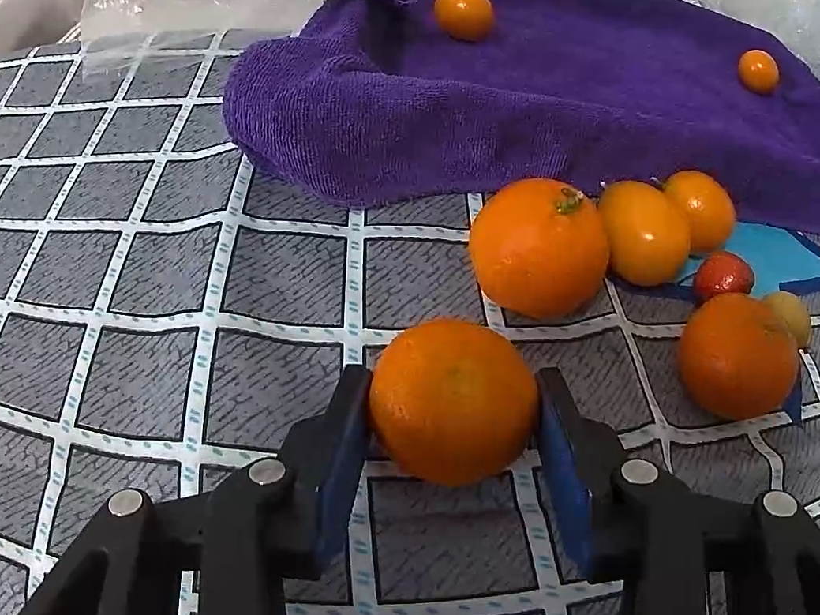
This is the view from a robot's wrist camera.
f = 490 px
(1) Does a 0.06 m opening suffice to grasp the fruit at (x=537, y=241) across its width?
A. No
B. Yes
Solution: B. Yes
